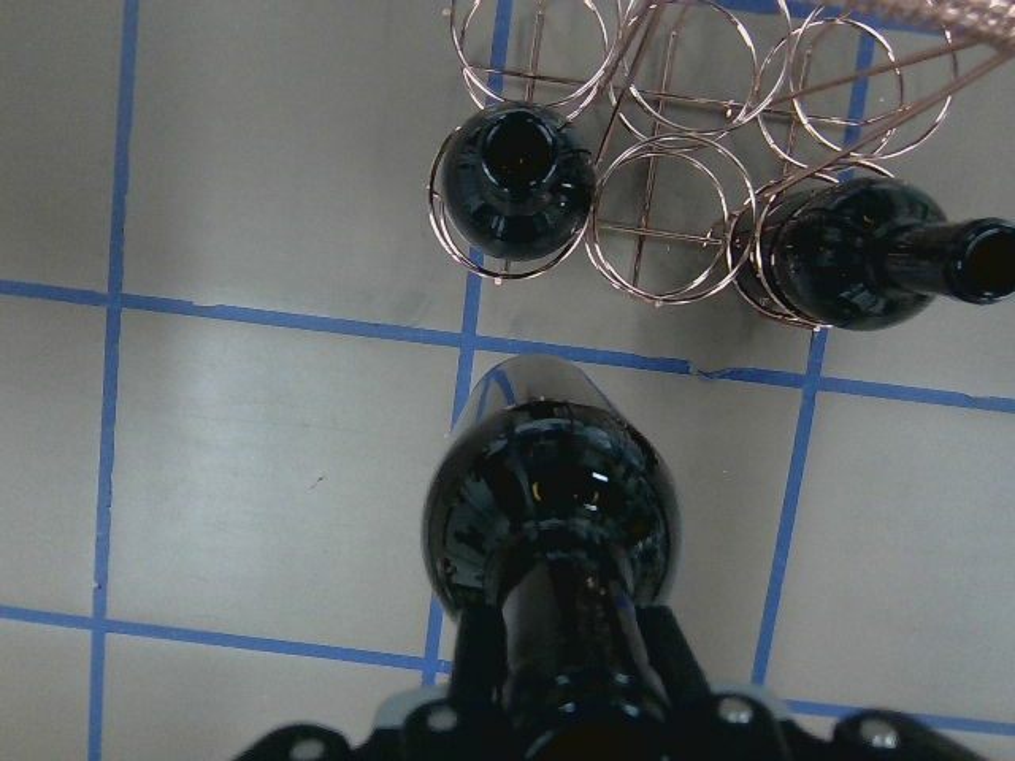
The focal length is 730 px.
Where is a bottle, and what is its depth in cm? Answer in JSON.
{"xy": [516, 181], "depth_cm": 24.1}
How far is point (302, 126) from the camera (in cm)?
48.5
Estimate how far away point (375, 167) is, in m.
0.488
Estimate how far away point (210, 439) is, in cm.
51.6
